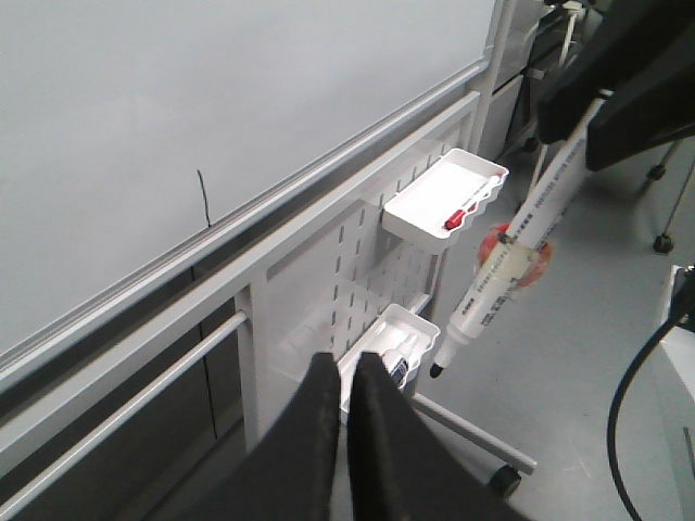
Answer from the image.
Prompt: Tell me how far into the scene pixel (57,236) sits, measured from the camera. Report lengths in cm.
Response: 26.7 cm.

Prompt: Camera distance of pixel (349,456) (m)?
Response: 0.103 m.

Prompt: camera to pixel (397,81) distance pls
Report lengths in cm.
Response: 52.0 cm.

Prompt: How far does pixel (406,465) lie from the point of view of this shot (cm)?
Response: 7.3 cm.

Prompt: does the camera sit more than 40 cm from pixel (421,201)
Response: Yes.

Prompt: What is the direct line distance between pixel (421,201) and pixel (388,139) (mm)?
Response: 116 mm.

